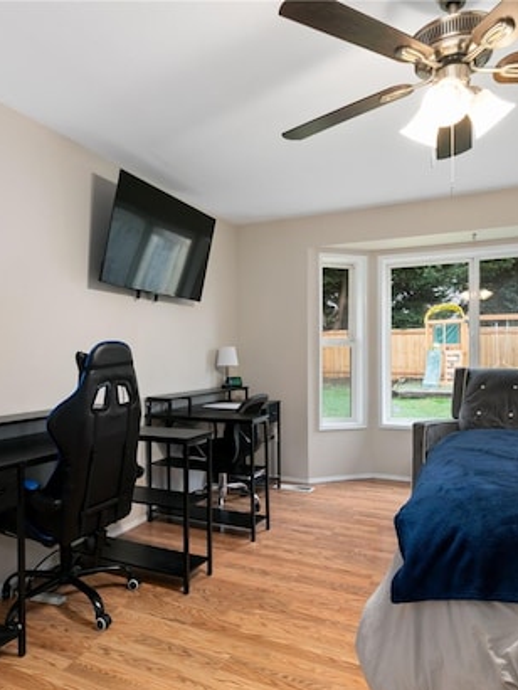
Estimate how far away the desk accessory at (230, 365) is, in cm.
452.0
